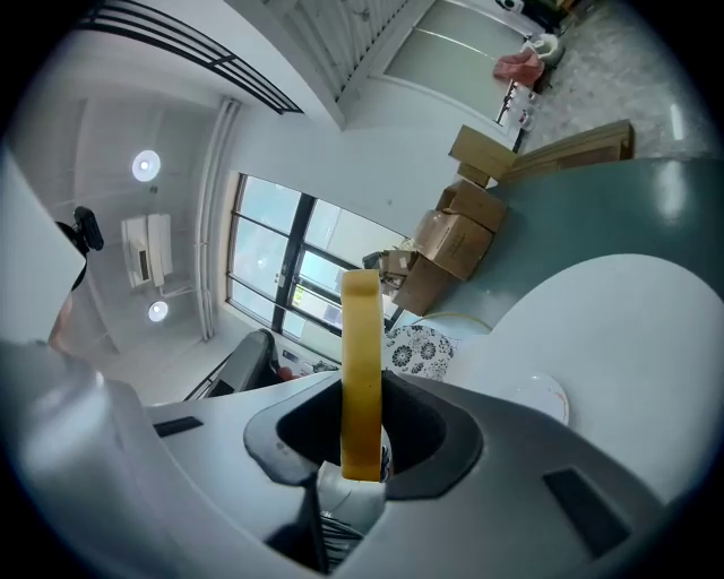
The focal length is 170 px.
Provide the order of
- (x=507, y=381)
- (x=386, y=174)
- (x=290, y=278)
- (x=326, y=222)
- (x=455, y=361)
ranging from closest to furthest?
(x=507, y=381) < (x=455, y=361) < (x=386, y=174) < (x=326, y=222) < (x=290, y=278)

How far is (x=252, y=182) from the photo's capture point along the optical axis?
9.436ft

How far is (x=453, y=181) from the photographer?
6.903ft

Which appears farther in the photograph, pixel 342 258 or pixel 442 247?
pixel 342 258

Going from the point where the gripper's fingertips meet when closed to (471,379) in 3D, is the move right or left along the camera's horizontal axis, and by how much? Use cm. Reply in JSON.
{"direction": "right", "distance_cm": 25.5}

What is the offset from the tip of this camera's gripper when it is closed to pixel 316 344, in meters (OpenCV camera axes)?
(-1.156, 1.339, 3.950)

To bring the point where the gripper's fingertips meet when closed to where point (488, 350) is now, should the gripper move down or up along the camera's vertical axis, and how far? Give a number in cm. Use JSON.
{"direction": "down", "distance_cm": 8.5}

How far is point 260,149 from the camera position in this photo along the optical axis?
236.8cm

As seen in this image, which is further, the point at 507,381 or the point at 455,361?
the point at 455,361

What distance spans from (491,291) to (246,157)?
4.41 meters

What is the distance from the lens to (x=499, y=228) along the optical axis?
1372mm

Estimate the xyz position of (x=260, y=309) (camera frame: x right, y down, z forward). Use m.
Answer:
(-2.658, 0.540, 4.041)

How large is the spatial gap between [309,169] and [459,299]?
115.53 inches

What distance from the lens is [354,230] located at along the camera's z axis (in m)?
2.94

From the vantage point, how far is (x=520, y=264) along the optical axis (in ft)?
3.16

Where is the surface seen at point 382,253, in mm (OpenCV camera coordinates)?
(286, -496, 2392)

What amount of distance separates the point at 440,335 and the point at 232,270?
15.936 ft

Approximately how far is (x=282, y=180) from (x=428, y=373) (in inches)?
136.15

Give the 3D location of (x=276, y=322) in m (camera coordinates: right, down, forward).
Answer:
(-2.198, 0.875, 4.034)

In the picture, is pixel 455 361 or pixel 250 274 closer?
pixel 455 361

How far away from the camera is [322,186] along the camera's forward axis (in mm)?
2519

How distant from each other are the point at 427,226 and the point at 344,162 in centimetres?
165.4

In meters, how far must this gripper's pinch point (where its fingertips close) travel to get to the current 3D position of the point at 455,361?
0.71

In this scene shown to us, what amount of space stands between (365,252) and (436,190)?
1.55m

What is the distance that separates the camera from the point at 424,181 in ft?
7.20

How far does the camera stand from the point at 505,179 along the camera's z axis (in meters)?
1.62

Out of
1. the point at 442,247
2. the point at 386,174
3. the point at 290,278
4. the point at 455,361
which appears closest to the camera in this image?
the point at 455,361
